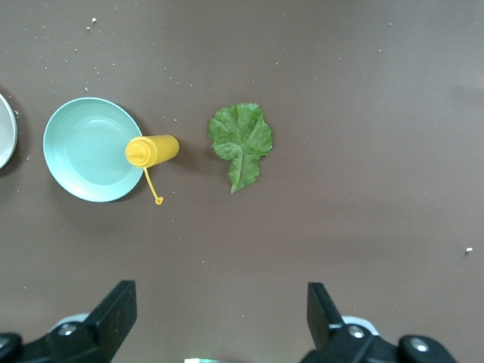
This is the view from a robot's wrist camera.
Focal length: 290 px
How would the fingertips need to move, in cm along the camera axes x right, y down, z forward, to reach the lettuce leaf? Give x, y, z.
(0.2, -15.4, 38.8)

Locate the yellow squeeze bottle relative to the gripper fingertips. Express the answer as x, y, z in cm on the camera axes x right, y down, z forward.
(-12.8, -10.4, 25.4)

